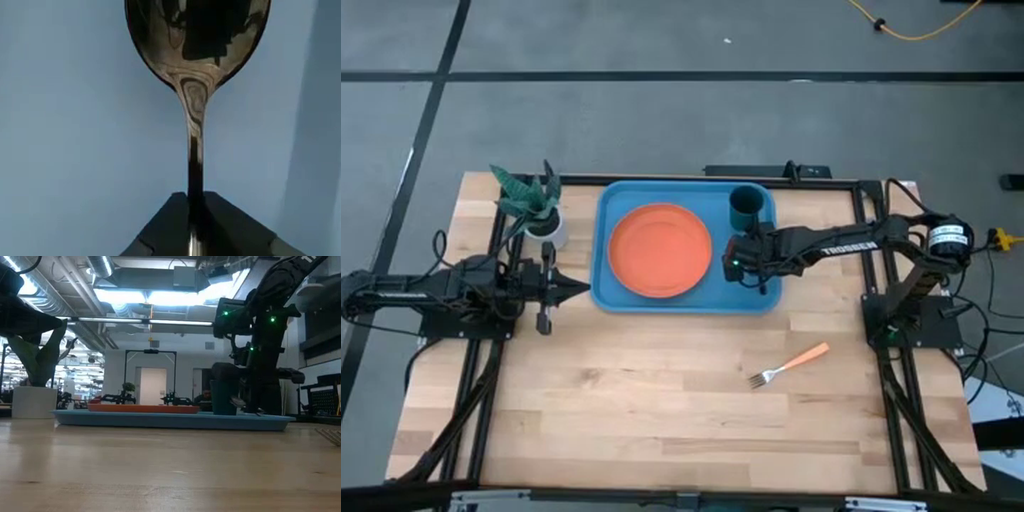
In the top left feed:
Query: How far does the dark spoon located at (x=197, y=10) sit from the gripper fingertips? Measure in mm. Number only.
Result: 58
